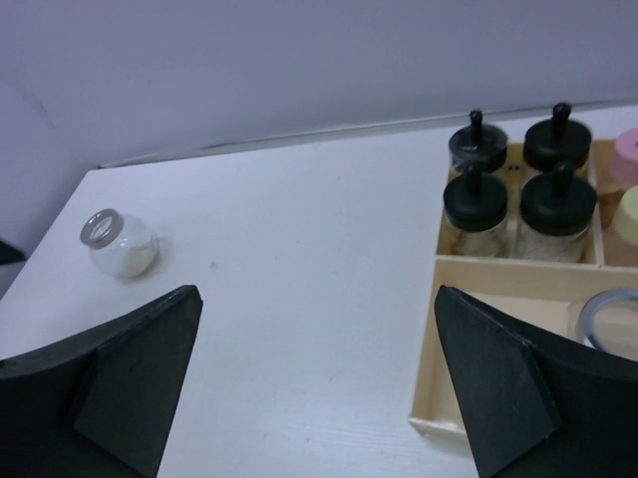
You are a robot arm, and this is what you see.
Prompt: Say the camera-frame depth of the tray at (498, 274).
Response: Looking through the camera, the tray at (498, 274) is about 39.8 centimetres away.

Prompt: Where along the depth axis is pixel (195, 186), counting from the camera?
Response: The distance between the lens and pixel (195, 186) is 75.4 centimetres.

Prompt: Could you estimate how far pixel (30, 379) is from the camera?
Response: Measured from the camera, pixel (30, 379) is 6.4 centimetres away.

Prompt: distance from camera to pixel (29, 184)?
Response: Pixel (29, 184) appears at a camera distance of 84.8 centimetres.

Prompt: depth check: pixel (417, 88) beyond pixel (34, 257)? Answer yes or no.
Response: no

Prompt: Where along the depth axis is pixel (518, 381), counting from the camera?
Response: Pixel (518, 381) lies at roughly 8.4 centimetres from the camera.

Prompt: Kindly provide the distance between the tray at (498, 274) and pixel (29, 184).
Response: The tray at (498, 274) and pixel (29, 184) are 94.1 centimetres apart.

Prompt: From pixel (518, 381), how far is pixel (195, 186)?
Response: distance from pixel (518, 381) to pixel (195, 186) is roughly 73.5 centimetres

